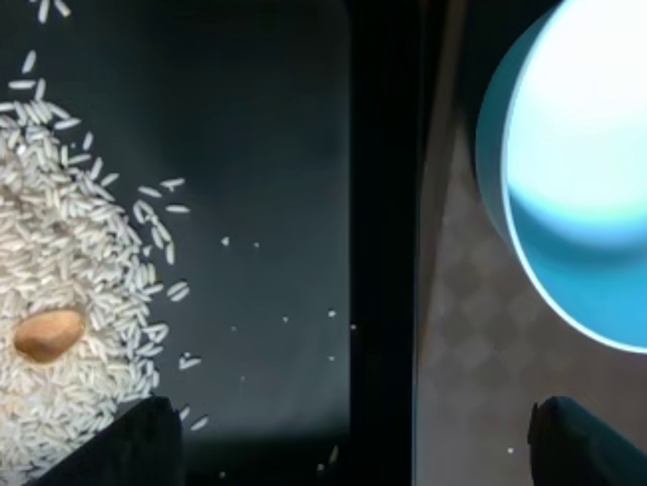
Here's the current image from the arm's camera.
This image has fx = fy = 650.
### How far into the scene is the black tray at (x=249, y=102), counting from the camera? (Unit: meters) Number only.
0.197

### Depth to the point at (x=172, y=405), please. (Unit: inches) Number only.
8.5

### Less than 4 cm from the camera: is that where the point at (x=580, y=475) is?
No.

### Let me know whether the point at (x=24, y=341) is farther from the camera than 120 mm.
Yes.

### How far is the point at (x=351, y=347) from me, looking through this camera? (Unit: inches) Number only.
8.7

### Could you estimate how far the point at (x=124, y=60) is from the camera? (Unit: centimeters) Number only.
18.8

